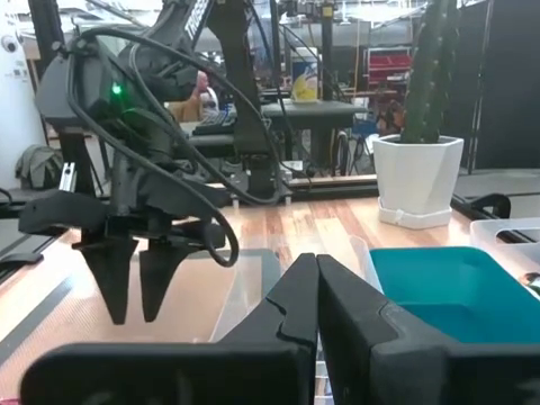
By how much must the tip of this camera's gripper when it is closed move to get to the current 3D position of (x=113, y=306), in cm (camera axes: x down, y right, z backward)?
(7.0, -14.8, -20.7)

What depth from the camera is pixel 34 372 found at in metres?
0.04

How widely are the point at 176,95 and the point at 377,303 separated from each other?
1.118ft

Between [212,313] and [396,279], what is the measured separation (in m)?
0.21

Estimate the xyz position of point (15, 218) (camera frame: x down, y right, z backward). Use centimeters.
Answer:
(3.3, -51.9, -75.2)

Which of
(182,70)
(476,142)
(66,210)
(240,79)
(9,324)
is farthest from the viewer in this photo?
(476,142)

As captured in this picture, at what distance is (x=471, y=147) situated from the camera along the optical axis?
3.45 meters

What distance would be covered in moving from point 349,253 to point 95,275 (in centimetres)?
33.3

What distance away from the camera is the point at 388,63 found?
3.08 m

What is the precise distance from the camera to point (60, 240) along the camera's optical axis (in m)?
0.63

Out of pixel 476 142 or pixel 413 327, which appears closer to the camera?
pixel 413 327

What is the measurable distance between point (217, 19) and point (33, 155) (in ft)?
12.15

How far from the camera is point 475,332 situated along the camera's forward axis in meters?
0.35

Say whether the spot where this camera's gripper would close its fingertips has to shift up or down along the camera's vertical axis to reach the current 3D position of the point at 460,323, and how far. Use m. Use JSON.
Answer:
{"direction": "down", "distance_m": 0.105}

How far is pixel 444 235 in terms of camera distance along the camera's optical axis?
1.905ft

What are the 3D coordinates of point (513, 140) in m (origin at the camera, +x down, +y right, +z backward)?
(-0.591, 2.308, -3.391)

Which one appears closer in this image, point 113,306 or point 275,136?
point 113,306

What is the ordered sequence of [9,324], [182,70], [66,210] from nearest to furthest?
[66,210] < [182,70] < [9,324]

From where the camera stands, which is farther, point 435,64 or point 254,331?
point 435,64

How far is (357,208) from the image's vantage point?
2.339ft

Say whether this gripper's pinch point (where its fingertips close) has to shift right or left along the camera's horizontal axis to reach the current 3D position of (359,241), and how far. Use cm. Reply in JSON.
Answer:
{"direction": "right", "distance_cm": 12.1}

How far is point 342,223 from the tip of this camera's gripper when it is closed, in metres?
0.55

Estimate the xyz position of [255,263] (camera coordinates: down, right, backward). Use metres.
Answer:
(0.085, -0.019, -0.511)

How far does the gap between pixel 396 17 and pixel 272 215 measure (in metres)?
2.92

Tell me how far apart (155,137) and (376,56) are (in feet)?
10.27

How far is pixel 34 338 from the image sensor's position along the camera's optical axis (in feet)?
1.26

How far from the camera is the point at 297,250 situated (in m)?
0.54
